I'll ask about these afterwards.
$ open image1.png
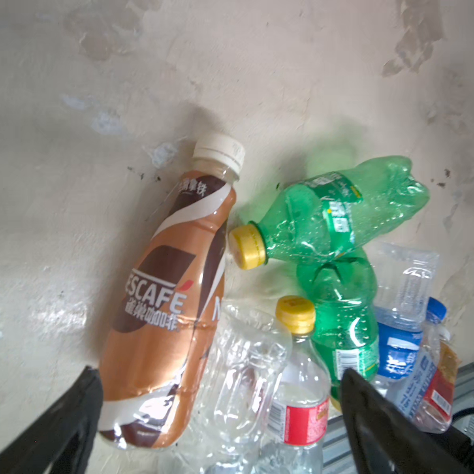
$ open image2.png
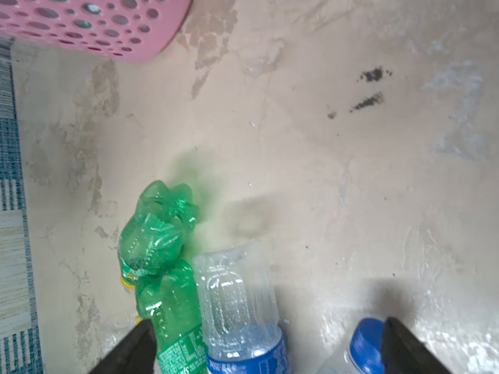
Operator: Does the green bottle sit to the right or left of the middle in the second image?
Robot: Left.
